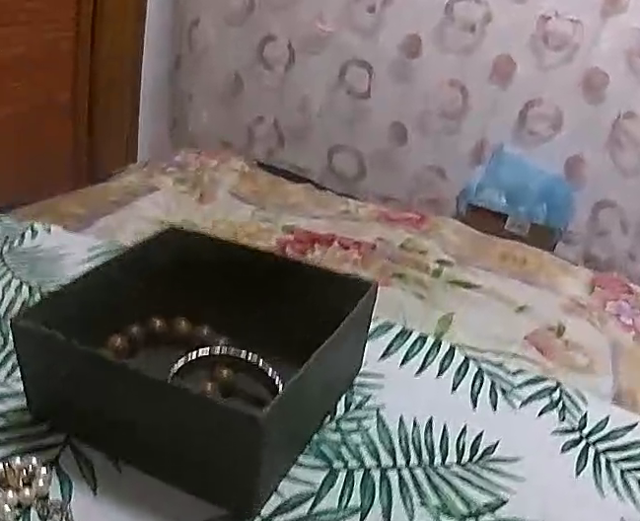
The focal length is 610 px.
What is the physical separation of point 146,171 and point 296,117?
35.16 inches

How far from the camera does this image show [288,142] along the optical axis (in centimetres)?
228.5

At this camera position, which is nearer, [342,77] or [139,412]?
[139,412]

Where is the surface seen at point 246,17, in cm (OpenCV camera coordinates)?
(-25.9, -93.9, 217.1)

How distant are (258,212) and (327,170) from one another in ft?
2.995

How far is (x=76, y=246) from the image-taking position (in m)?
0.448

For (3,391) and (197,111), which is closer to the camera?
(3,391)

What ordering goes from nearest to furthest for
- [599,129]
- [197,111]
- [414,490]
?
[414,490] → [599,129] → [197,111]

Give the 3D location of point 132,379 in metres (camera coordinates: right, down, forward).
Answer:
(-0.072, 0.043, 0.222)

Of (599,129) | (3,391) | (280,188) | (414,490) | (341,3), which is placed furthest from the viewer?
(341,3)

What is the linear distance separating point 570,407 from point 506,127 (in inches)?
71.67

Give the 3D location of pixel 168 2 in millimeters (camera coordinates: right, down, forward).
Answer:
(-575, -1077, 2257)

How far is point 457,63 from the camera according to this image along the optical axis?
1.984 meters

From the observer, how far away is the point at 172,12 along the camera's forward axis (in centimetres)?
226.4

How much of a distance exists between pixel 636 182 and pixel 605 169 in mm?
112

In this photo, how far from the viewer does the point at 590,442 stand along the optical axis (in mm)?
308

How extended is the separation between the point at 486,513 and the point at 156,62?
2.430m

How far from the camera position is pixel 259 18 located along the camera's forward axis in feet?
7.075

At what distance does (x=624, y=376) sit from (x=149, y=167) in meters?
1.185

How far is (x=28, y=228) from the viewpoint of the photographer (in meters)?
0.473

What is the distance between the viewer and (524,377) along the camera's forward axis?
0.357m

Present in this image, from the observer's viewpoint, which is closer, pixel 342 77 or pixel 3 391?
pixel 3 391

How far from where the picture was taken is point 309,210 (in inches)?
56.60
